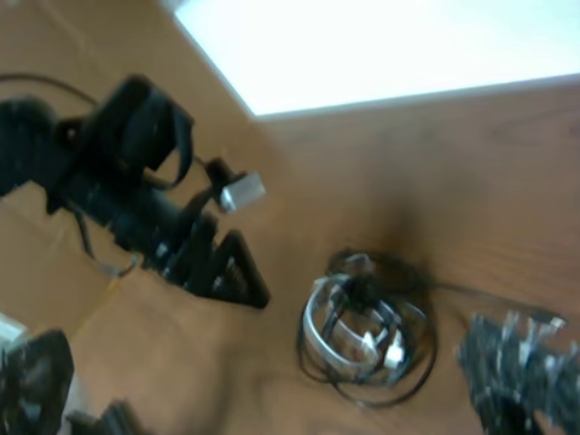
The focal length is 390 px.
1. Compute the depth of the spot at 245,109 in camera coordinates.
About 112.3 cm.
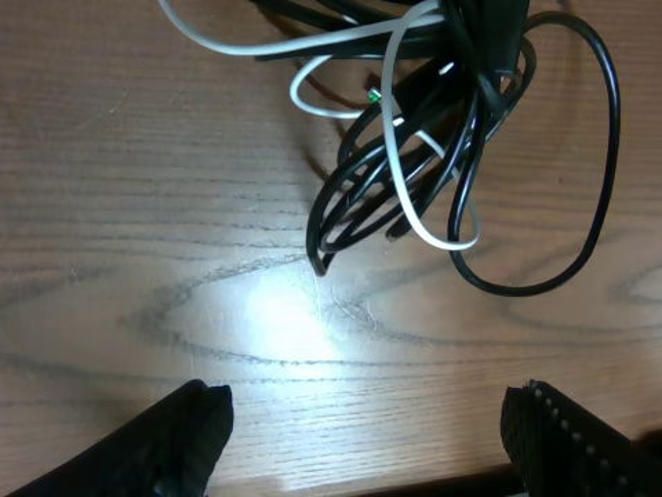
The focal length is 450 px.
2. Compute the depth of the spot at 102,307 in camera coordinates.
About 24.2 cm.
